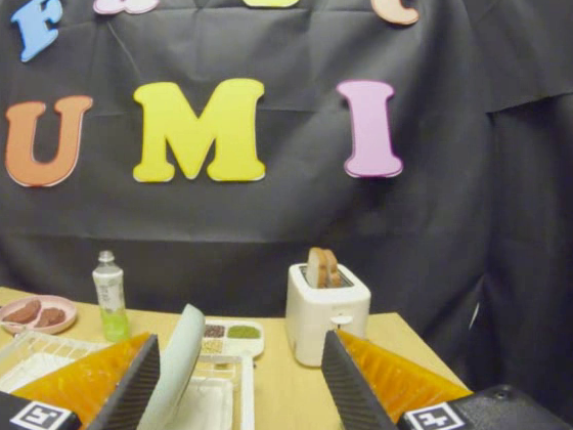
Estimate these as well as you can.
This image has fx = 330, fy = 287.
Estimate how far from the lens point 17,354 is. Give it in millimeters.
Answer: 389 mm.
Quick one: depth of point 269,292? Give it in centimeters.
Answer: Its depth is about 85.1 cm.
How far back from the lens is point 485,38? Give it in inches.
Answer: Depth: 30.3 in.
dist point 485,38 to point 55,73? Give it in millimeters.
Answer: It's about 1339 mm.
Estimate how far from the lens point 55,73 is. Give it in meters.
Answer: Point 55,73 sits about 0.685 m away.
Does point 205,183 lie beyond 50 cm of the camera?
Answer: Yep
